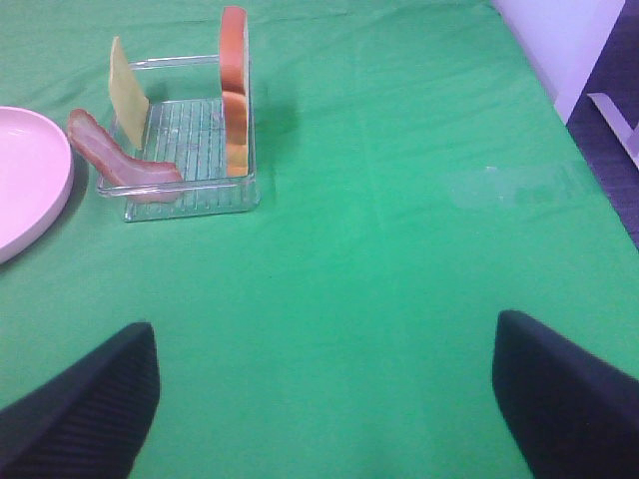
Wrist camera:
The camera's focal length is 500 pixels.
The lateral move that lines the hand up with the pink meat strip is one hundred eighty-two millimetres to the left.
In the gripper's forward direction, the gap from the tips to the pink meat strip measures three hundred fifteen millimetres.
